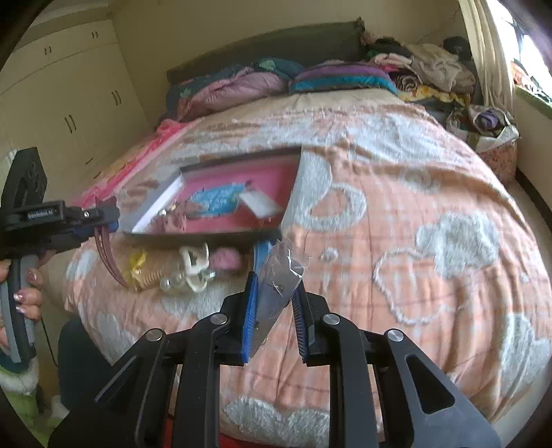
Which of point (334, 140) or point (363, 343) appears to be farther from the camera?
point (334, 140)

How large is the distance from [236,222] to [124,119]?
2919 millimetres

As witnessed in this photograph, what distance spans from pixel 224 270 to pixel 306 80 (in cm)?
120.6

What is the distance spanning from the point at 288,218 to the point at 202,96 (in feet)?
4.401

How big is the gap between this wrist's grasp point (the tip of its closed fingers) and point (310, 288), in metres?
0.092

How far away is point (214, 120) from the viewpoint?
3.550 ft

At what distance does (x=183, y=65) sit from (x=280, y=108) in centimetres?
187.9

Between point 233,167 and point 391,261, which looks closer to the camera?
point 391,261

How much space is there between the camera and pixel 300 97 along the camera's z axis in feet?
3.217

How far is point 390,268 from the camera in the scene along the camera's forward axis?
0.195 m

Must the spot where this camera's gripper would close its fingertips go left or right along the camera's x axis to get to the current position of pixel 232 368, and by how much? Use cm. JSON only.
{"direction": "left", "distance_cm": 4.1}

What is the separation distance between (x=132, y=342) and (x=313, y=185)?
0.363m

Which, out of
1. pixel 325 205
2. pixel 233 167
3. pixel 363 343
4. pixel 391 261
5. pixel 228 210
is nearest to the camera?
pixel 363 343

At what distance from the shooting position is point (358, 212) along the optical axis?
259 millimetres

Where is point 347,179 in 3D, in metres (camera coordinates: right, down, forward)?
(0.116, -0.074, 0.315)

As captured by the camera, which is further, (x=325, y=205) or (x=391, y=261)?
(x=325, y=205)

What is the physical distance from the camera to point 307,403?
13.4 centimetres

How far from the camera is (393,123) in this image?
0.475 metres

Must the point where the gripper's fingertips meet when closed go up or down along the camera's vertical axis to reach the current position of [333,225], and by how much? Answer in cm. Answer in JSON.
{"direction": "up", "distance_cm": 3.7}

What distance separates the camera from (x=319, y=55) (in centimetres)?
142.6

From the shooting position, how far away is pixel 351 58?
136.6 cm

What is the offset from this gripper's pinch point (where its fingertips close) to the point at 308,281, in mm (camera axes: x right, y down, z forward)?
(35, 22, 86)

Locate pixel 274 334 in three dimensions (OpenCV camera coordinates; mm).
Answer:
(0, 104, 185)

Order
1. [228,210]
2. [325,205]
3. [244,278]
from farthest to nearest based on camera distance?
[228,210], [325,205], [244,278]

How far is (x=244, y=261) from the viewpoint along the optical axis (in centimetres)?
25.7

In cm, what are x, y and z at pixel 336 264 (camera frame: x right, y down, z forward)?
(6.6, 4.1, 21.8)

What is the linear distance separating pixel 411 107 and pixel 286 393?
31.82 inches
